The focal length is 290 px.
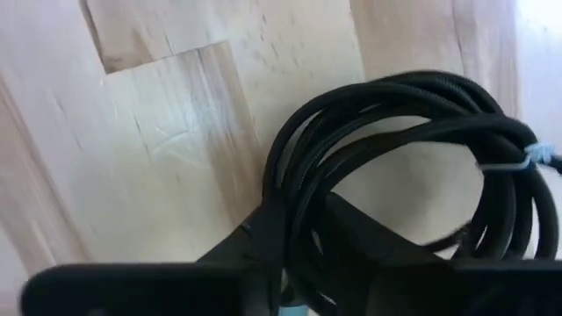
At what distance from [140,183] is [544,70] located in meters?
0.158

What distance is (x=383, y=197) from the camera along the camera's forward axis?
11.2 cm

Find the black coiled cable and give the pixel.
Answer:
(413,167)

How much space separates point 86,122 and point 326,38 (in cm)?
8.8

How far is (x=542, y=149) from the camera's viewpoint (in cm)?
9.9

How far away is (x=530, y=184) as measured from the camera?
0.098 meters

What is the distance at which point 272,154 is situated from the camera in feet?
0.334

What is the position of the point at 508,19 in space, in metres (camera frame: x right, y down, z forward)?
(0.083, -0.051, 0.104)

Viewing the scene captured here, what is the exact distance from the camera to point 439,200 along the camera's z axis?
11.4cm

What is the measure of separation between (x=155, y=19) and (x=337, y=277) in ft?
0.327

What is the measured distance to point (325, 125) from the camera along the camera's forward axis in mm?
99

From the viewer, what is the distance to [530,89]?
0.109 meters

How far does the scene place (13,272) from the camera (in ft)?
0.353

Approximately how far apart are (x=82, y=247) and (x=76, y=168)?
0.030 m

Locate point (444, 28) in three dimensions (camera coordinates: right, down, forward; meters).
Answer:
(0.059, -0.047, 0.102)
